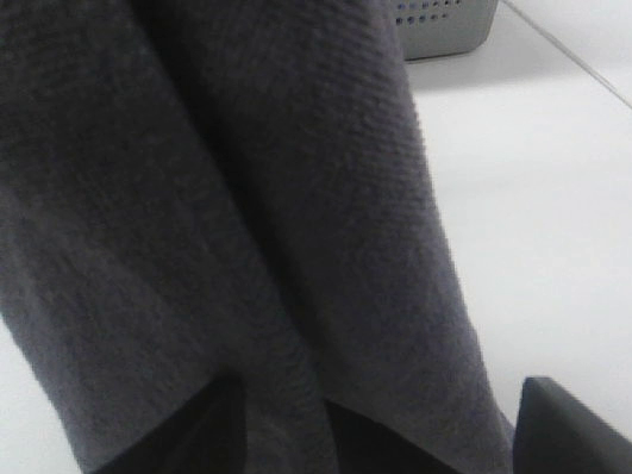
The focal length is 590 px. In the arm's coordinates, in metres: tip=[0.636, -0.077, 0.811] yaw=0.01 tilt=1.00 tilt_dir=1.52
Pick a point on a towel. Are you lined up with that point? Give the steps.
Towel: at (238, 238)
Where the gripper would land if lowered straight down: (382, 420)
Gap right in the picture ≈ -0.029 m
Gap up in the picture ≈ 0.016 m
Picture right, in the arm's axes = (cos(yaw), sin(yaw)) = (cos(0.01), sin(0.01)) = (1.000, 0.010)
Picture up, in the arm's axes = (-sin(yaw), cos(yaw)) = (-0.010, 1.000)
Move = gap right × picture right + gap up × picture up = -0.029 × (1.000, 0.010) + 0.016 × (-0.010, 1.000) = (-0.029, 0.016) m
New position = tip + move = (0.636, -0.077) + (-0.029, 0.016) = (0.607, -0.061) m
Distance to move = √((-0.029)² + 0.016²) = 0.033 m
Lined up (within 0.02 m)? 0.033 ≥ 0.02, so no
